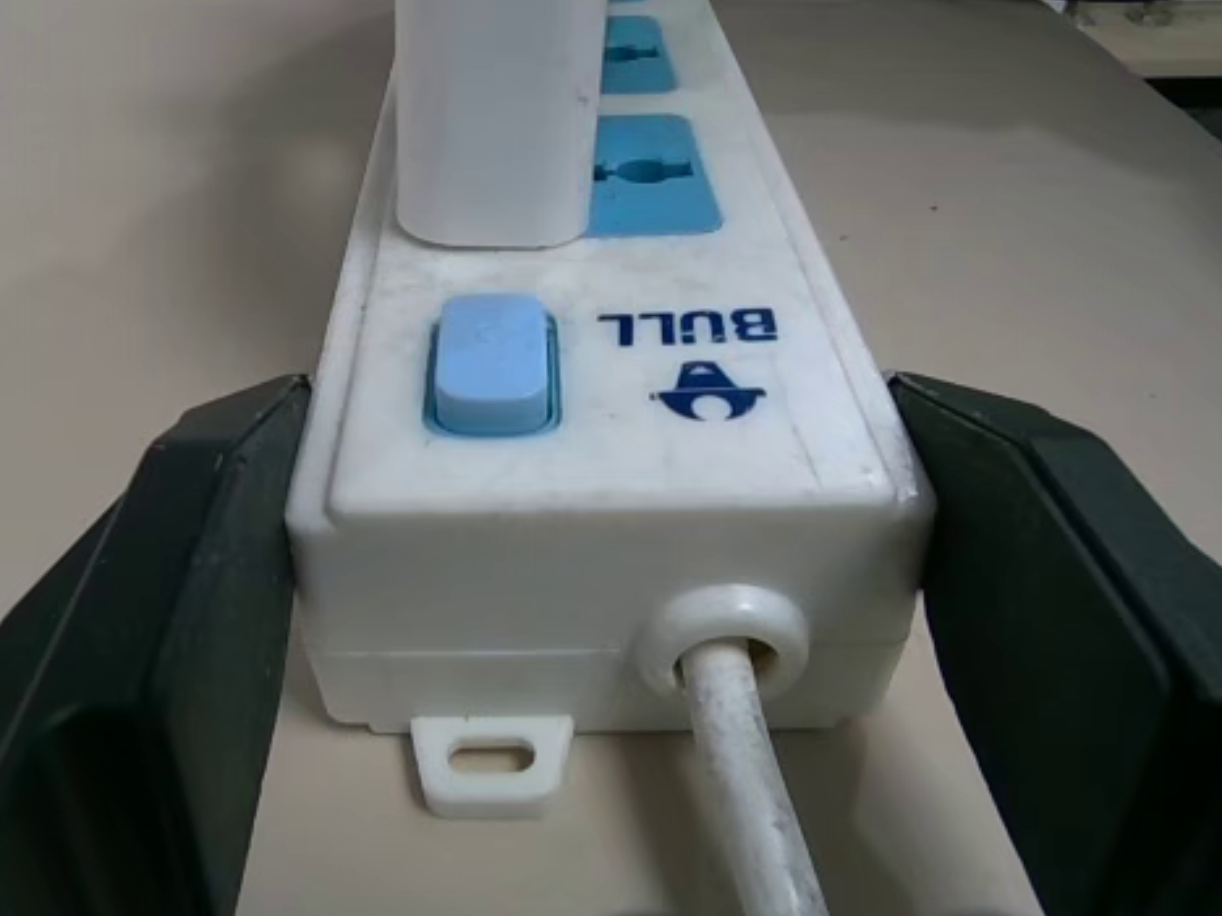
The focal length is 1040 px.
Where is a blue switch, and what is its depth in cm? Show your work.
Pixel: (498, 352)
Edges: (430, 365), (556, 365)
Apparent size = 556 - 430 = 126 px
Actual size ≈ 1.2 cm
Depth = focal length × actual size / apparent size = 1040 × 1.2 / 126 = 9.9 cm
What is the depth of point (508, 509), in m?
0.087
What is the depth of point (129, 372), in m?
0.152
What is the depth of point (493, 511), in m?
0.087
